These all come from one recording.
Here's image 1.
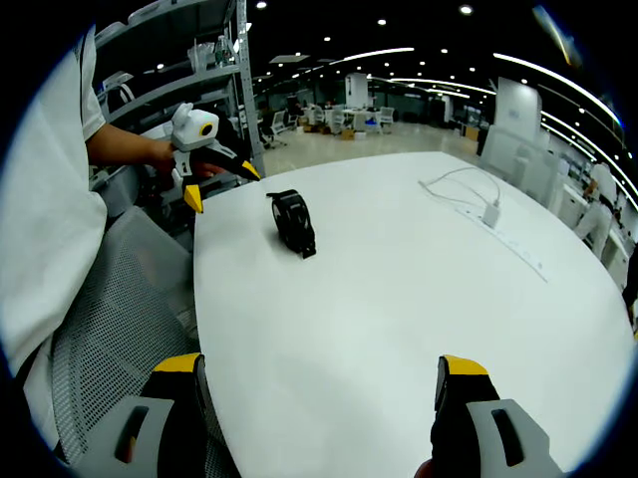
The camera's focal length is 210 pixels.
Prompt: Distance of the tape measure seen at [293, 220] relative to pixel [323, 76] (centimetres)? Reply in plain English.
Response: distance from pixel [323, 76] to the tape measure seen at [293, 220] is roughly 599.7 cm

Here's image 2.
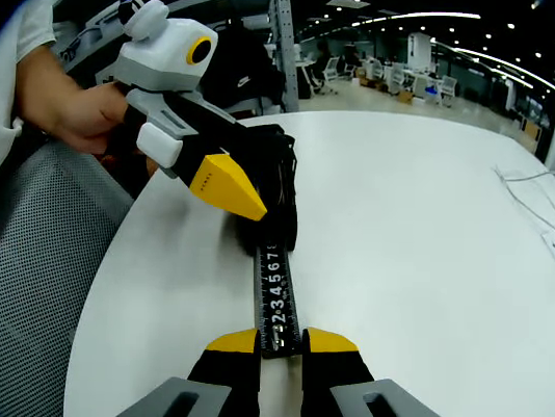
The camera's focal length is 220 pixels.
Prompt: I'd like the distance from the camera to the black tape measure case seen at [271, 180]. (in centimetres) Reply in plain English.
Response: Measured from the camera, the black tape measure case seen at [271, 180] is 16.2 cm away.

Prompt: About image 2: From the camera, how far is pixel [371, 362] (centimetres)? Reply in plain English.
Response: Pixel [371, 362] has a depth from the camera of 10.2 cm.

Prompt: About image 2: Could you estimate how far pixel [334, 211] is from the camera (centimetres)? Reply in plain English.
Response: Pixel [334, 211] sits 21.4 cm from the camera.

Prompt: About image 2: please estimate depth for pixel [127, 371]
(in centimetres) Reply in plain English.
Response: The range from the camera to pixel [127, 371] is 10.1 cm.

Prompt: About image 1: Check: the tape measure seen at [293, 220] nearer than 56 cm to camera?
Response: yes

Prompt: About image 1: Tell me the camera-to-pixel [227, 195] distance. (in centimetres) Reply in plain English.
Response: The distance between the lens and pixel [227, 195] is 56.4 cm.

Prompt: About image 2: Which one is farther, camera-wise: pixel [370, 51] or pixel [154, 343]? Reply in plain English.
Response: Comparing pixel [370, 51] with pixel [154, 343], the object at greater depth is pixel [370, 51].

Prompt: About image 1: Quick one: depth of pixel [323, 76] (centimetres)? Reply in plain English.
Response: Pixel [323, 76] has a depth from the camera of 414.6 cm.

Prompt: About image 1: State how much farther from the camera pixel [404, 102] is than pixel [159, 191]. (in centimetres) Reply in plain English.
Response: Pixel [404, 102] is more remote from the camera than pixel [159, 191] by 339.3 cm.

